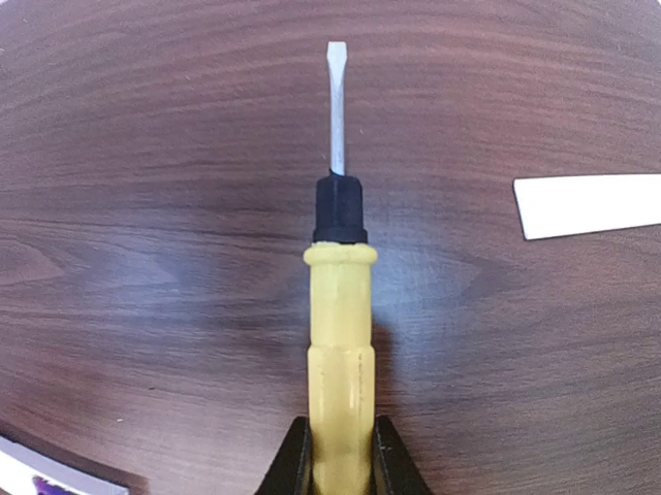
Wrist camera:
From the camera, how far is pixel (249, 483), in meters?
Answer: 0.13 m.
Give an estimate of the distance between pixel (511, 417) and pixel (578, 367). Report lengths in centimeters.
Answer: 4 cm.
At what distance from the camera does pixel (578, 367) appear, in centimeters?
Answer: 13 cm.
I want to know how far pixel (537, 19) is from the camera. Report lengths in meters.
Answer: 0.18 m.
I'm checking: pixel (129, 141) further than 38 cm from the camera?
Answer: No.
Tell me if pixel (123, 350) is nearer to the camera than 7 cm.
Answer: No.
